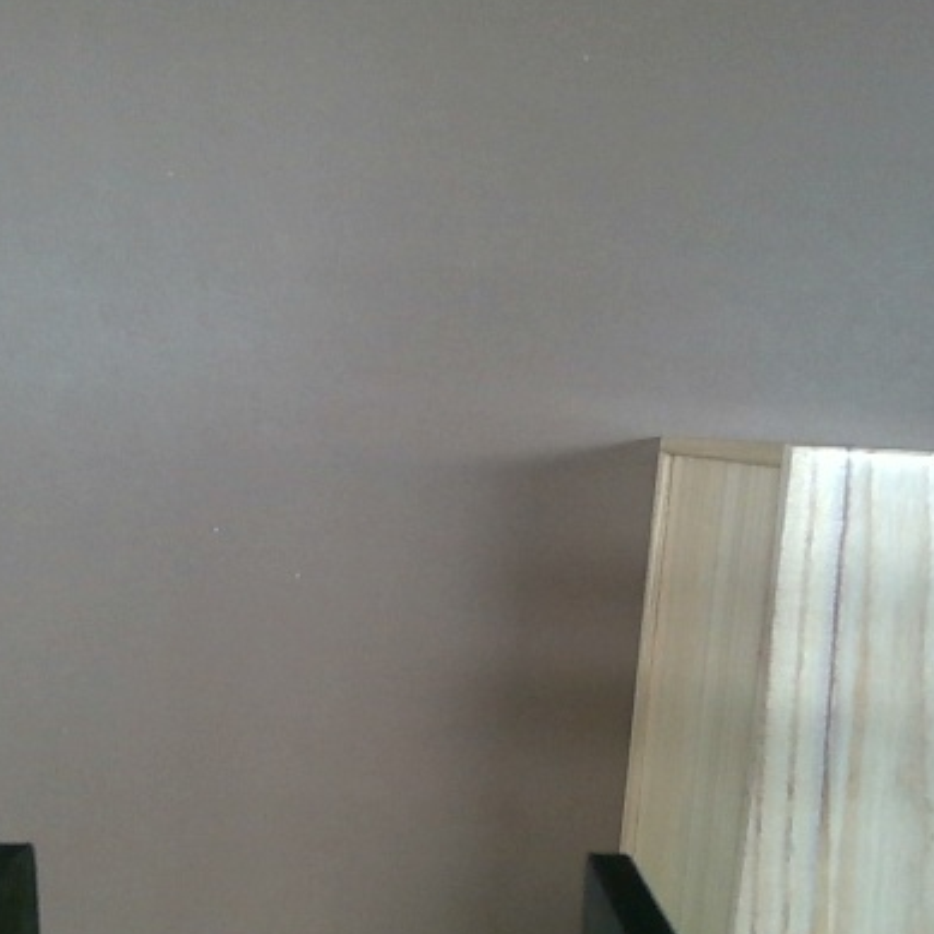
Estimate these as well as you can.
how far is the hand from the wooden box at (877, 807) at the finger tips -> 40.9 centimetres.
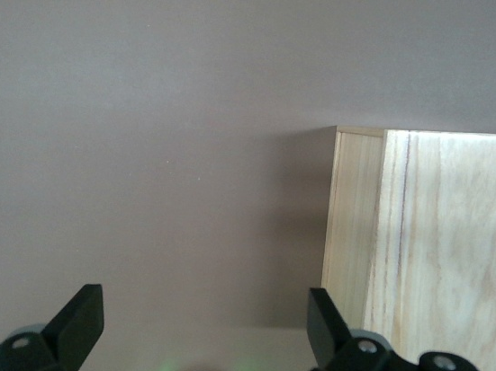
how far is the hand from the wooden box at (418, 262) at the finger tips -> 39.8 centimetres.
